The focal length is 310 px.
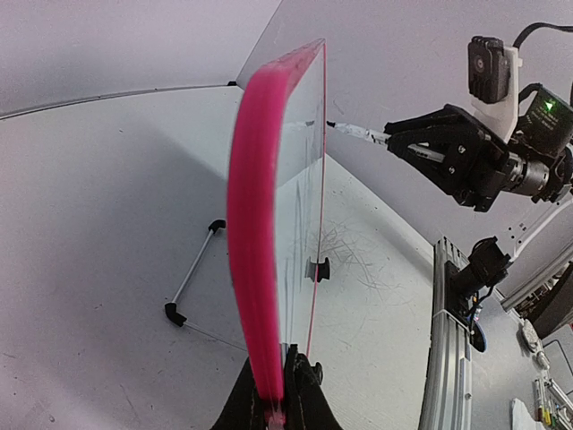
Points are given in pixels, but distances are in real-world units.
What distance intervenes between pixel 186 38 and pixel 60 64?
286mm

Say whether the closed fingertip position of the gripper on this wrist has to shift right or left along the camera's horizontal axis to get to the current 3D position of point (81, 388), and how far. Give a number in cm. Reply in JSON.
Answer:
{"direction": "left", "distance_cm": 15.8}

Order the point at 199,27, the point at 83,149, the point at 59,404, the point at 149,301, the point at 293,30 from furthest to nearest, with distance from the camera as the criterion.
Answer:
the point at 293,30 → the point at 199,27 → the point at 83,149 → the point at 149,301 → the point at 59,404

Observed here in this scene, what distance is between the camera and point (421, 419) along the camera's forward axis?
1.032ft

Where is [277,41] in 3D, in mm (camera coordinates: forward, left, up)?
(769, 5, 471)

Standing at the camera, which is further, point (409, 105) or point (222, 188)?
point (409, 105)

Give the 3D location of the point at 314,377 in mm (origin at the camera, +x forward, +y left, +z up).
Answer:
(77, -10, -48)

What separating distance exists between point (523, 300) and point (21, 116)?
3.990ft

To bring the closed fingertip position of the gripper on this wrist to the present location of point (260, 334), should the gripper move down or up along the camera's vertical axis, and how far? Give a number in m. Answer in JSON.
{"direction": "up", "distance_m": 0.029}

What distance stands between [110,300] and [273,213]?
0.887ft

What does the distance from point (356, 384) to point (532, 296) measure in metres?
0.717

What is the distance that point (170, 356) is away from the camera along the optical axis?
24.2cm

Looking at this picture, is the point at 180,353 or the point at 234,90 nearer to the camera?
the point at 180,353

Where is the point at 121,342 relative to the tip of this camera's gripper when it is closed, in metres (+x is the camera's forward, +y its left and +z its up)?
(0.132, 0.139, -0.065)

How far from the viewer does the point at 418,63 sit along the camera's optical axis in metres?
0.629

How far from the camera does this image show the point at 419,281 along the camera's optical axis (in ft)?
1.863

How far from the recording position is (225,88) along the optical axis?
2.475 ft

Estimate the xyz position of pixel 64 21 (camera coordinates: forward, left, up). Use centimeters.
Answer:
(31.7, 32.3, 28.1)

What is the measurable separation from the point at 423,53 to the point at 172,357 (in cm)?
77.3

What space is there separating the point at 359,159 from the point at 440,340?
1.624 ft

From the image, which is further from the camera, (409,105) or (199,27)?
(409,105)

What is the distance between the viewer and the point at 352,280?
0.458 m

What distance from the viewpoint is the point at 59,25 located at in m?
0.316

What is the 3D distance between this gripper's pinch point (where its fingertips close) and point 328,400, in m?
0.253

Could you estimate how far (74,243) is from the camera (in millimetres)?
263

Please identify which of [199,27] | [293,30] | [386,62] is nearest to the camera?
[199,27]

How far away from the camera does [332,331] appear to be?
1.198 ft
